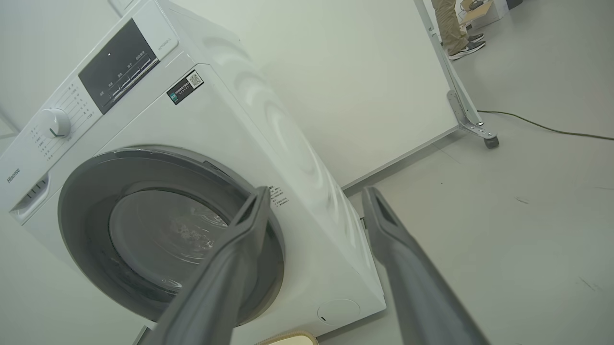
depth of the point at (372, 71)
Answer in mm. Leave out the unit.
785
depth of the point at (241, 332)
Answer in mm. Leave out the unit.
539
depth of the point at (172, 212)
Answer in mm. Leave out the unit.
450
